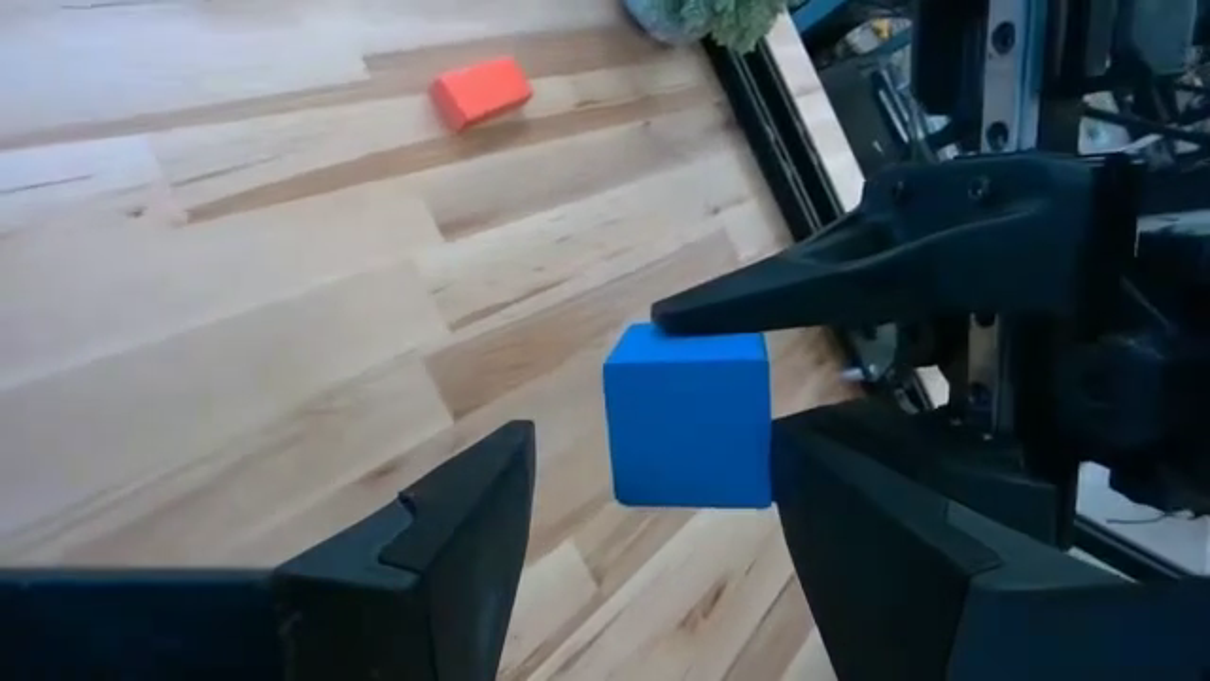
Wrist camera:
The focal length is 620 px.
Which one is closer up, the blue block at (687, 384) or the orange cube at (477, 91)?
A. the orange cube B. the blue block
B.

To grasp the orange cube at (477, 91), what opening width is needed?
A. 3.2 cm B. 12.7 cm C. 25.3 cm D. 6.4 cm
A.

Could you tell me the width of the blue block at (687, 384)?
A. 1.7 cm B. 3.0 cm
B.

